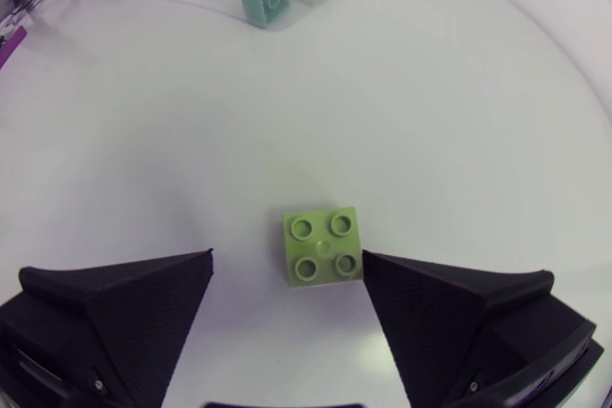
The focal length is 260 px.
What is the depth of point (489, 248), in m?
0.120
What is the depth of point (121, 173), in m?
0.136
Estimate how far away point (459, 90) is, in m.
0.153
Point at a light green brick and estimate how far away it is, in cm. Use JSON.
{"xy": [323, 246], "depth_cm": 10.6}
